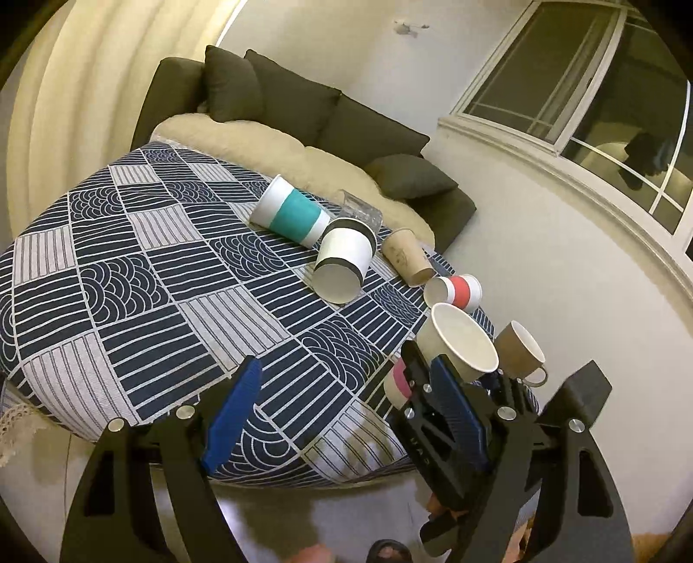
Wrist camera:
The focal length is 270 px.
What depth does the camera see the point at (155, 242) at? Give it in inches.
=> 8.6 in
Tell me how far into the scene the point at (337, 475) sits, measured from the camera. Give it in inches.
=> 7.0 in
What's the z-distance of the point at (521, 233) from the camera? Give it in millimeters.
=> 809 mm
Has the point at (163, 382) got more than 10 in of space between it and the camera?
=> no
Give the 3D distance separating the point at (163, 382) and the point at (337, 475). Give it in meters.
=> 0.148 m
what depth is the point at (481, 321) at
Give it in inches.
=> 20.5 in
